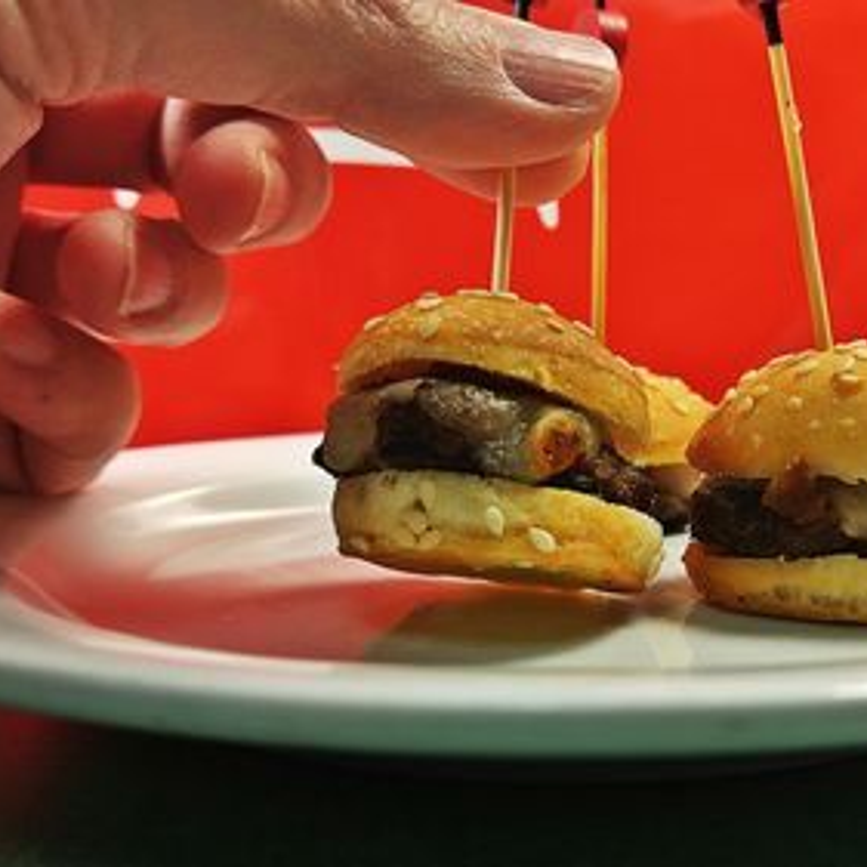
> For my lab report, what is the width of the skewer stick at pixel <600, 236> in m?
Width-wise, the skewer stick at pixel <600, 236> comes in at 0.002 m.
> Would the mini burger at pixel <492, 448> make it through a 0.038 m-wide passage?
no
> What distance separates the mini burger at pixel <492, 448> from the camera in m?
Seen from the camera, the mini burger at pixel <492, 448> lies at a depth of 0.312 m.
